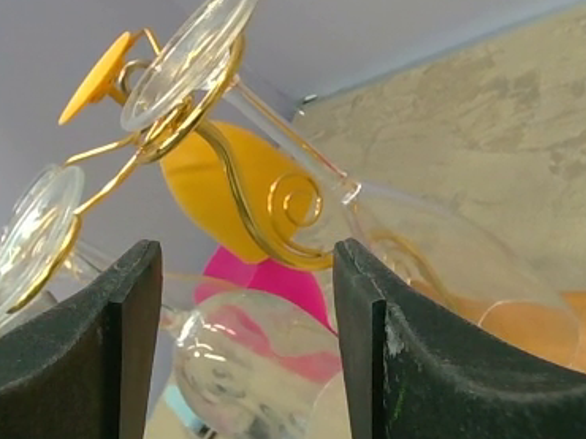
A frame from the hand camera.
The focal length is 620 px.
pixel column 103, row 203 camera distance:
33 inches
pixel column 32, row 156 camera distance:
31 inches
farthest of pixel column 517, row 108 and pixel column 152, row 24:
pixel column 152, row 24
